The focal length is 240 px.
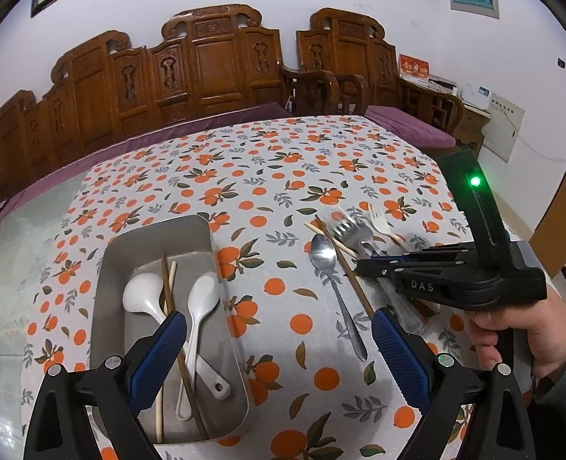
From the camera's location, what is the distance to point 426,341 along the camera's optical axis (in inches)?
7.23

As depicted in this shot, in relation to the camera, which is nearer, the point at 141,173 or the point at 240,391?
the point at 240,391

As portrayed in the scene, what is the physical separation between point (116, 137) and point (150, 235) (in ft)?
3.770

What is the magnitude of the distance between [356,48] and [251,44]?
0.635 metres

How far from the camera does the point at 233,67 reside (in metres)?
1.011

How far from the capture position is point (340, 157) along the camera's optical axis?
45.0 centimetres

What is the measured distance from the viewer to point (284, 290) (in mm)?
233

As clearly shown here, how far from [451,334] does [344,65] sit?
1474 millimetres

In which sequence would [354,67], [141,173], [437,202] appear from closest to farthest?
[437,202] → [141,173] → [354,67]

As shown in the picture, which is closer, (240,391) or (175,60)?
(240,391)

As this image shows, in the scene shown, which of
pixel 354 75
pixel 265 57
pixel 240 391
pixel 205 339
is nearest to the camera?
pixel 240 391

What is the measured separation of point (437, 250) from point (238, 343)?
0.210m

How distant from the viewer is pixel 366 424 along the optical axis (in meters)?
0.134

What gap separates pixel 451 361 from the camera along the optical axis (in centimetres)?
6.0

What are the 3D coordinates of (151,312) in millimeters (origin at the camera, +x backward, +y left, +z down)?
(-191, 124, 76)

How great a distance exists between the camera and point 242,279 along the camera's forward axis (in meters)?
0.244

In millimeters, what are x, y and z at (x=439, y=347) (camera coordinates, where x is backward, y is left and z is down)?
(-177, -155, 112)

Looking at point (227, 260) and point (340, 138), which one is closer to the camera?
point (227, 260)

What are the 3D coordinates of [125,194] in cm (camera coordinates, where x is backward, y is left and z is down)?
(-37.5, 29.6, -7.1)

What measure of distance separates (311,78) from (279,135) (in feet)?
1.489

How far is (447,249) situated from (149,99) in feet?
4.347

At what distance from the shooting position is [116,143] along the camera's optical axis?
0.945 meters

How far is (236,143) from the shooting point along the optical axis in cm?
50.8
